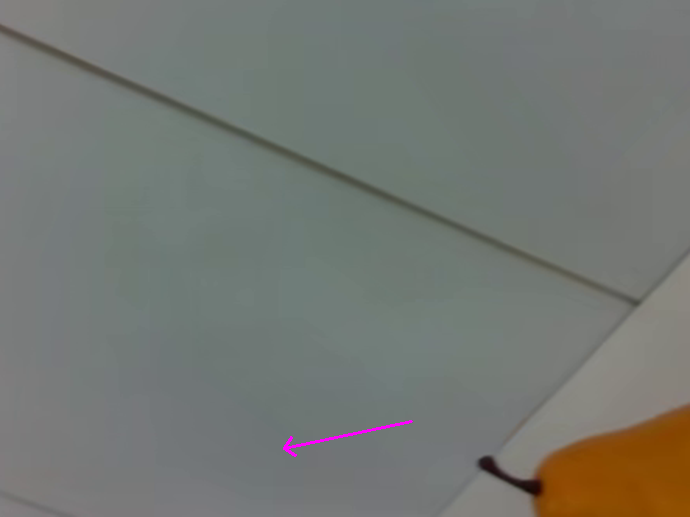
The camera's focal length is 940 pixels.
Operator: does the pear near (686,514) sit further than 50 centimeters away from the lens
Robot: no
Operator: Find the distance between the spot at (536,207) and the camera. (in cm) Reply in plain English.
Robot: Close to 40.8 centimeters.
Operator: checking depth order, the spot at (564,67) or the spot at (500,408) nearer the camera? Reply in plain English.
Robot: The spot at (564,67) sits closer.
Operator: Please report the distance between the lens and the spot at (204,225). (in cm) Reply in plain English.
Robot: I'd estimate 43.1 centimeters.
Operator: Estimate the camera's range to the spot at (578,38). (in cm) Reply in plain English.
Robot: I'd say 35.7 centimeters.
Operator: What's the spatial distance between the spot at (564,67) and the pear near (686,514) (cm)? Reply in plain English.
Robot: About 17.7 centimeters apart.
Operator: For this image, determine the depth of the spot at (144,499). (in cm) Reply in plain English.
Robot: About 58.0 centimeters from the camera.
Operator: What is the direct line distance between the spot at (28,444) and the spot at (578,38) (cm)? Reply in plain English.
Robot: Around 38.8 centimeters.
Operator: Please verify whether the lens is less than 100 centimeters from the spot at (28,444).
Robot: yes
